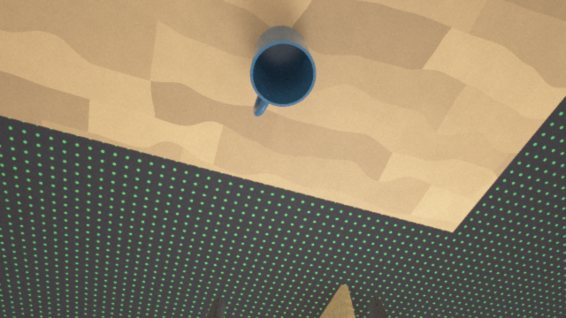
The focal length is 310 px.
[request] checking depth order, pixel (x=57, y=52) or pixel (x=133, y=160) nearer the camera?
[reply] Pixel (x=57, y=52) is nearer the lens.
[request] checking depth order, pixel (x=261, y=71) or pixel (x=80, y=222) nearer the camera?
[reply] Pixel (x=261, y=71) is nearer the lens.
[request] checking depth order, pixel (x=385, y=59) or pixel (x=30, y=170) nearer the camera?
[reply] Pixel (x=385, y=59) is nearer the lens.
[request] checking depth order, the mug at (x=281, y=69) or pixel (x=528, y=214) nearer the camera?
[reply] The mug at (x=281, y=69) is nearer the lens.
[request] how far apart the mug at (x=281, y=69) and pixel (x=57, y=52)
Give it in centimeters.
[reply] Roughly 30 cm in a straight line.
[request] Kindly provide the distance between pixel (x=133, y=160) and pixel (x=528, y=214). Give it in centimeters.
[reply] roughly 208 cm
